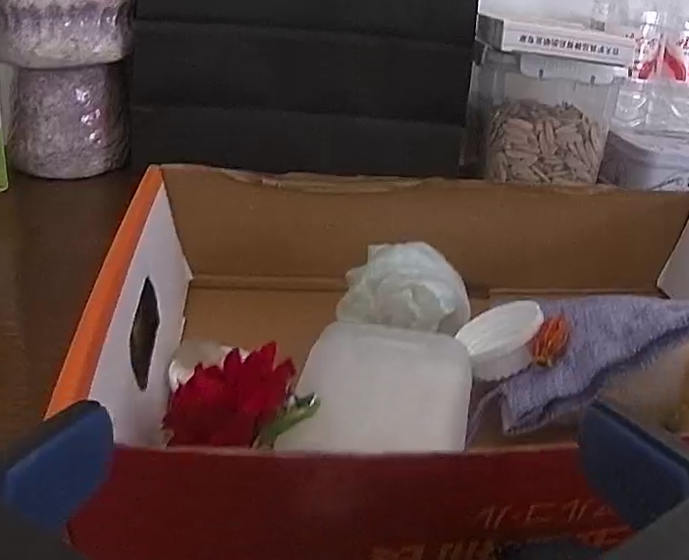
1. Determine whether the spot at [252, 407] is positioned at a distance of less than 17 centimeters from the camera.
nope
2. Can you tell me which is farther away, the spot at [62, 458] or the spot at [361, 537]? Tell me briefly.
Farther: the spot at [361, 537]
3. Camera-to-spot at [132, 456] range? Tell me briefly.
Roughly 17.5 centimeters from the viewpoint.
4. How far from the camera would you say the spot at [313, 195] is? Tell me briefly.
About 38.5 centimeters from the camera.
